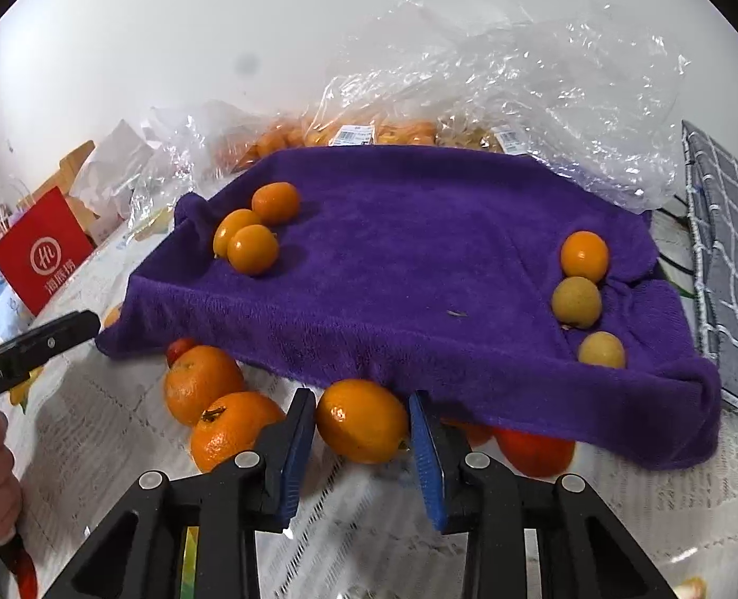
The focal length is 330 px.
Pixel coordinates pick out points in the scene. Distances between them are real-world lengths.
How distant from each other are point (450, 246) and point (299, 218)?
0.126 m

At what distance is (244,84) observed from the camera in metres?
0.436

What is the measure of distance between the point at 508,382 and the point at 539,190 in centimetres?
19.0

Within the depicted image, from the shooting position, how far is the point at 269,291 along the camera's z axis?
197mm

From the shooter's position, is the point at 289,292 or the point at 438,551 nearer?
the point at 438,551

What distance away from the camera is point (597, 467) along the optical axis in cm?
10.0

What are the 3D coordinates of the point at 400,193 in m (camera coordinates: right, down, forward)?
(0.027, -0.091, 0.269)

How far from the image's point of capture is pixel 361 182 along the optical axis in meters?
0.284

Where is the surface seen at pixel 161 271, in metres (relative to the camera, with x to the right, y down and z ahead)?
(-0.147, -0.021, 0.197)

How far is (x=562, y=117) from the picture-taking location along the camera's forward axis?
227 mm

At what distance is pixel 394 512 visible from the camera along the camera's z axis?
105 millimetres

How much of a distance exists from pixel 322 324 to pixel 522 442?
0.098m

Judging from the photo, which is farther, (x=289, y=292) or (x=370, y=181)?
(x=370, y=181)

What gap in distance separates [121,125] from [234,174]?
32.8 cm

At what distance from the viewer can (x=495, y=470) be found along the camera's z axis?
0.070 metres

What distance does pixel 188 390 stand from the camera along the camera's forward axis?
121 mm

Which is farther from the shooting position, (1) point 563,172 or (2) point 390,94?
(2) point 390,94

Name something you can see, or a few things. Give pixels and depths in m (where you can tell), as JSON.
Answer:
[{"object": "red box", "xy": [41, 249]}, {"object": "small red fruit", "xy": [180, 350]}, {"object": "purple towel", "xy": [409, 273], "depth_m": 0.192}, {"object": "grey checked cushion", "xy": [737, 252]}]
